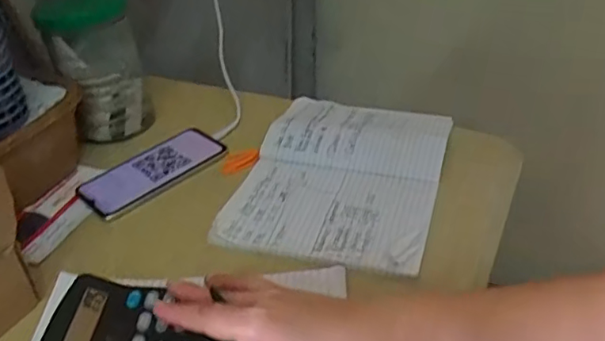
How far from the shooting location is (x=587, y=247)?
1.178 meters

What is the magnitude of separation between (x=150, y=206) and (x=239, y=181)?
0.096 metres

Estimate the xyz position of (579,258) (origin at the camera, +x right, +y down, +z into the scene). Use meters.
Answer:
(0.591, 0.187, 1.179)

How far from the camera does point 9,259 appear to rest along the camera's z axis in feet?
1.441

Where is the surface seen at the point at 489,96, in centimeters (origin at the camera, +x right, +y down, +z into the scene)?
(49.9, -19.7, 147.1)

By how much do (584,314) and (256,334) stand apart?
0.215 m

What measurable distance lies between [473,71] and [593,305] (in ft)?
3.559

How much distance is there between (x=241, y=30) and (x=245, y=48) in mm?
41

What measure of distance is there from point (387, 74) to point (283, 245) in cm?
103.2

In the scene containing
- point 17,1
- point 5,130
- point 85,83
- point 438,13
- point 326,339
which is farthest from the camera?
point 17,1

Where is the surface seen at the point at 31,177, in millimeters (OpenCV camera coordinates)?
(-278, 7, 566)

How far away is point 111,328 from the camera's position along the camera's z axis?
408mm

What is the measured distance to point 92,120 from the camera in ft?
2.124

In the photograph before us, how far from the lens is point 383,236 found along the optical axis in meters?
0.505

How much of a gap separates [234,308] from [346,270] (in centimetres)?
12.2

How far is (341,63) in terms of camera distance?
4.466 ft

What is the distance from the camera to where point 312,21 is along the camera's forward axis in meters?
1.115

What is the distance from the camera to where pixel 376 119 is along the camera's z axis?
659 millimetres

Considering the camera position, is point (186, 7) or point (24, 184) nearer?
point (24, 184)

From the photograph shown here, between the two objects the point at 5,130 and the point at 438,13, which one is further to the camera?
the point at 438,13

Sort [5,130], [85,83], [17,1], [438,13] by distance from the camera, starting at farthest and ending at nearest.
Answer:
[17,1] > [438,13] > [85,83] > [5,130]

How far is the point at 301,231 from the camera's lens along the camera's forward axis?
1.671 ft
